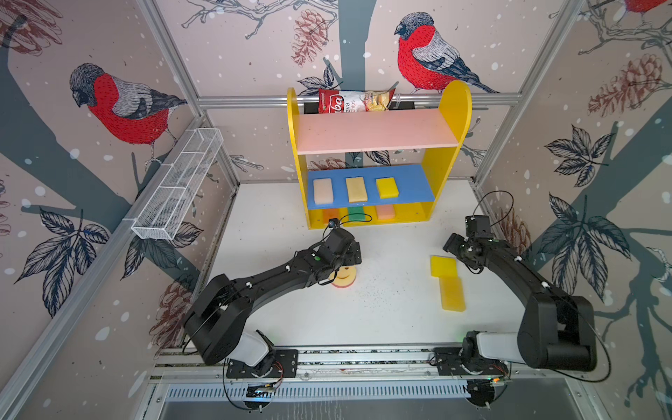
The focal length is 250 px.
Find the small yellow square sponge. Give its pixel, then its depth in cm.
(387, 187), 99.7 cm
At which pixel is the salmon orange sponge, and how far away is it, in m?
(384, 212), 1.067 m
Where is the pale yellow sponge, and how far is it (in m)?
(357, 191), 0.980 m
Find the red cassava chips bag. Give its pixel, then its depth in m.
(330, 100), 0.879 m
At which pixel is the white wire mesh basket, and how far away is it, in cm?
(166, 211), 72.5 cm
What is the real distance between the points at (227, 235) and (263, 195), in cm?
24.9
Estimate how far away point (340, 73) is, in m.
0.908
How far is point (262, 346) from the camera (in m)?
0.617
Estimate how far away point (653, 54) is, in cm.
54.3
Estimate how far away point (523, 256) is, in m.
0.975
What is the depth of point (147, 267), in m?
0.734
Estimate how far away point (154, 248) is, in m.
0.764
